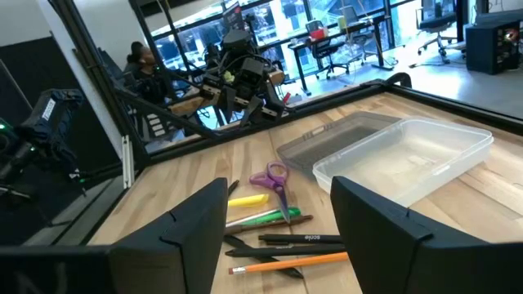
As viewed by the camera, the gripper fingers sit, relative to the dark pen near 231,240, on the right.
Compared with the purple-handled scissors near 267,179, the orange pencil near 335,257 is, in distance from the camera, closer.
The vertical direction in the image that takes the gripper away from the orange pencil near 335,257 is up.
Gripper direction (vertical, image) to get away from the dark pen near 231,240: up.
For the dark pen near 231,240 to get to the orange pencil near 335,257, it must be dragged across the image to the right.
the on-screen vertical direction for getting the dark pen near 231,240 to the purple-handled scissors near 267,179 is up
